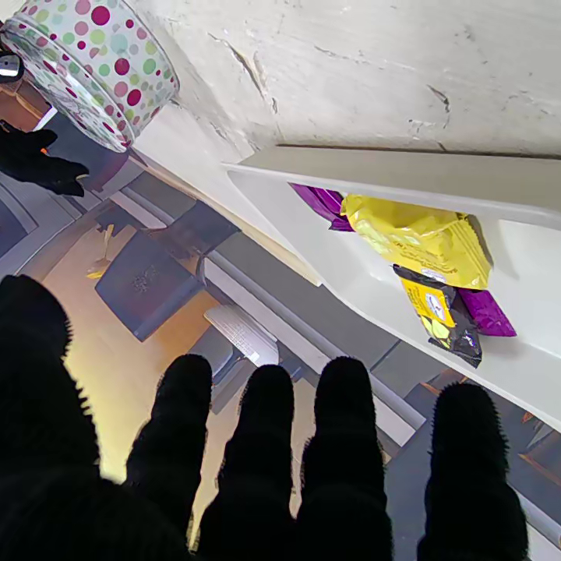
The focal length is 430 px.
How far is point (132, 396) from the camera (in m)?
0.646
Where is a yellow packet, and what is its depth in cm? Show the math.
Position in the image: (424, 236)
Edge pixels: (353, 228), (485, 255)
Size in the image = sqrt((485 - 353)^2 + (255 - 228)^2) = 135 px
Actual size ≈ 7.2 cm
Depth = focal length * actual size / size in the image = 430 * 7.2 / 135 = 22.9 cm
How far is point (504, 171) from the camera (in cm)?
15.1
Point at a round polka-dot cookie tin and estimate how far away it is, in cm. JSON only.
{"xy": [99, 65], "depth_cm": 32.6}
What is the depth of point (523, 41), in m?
0.129
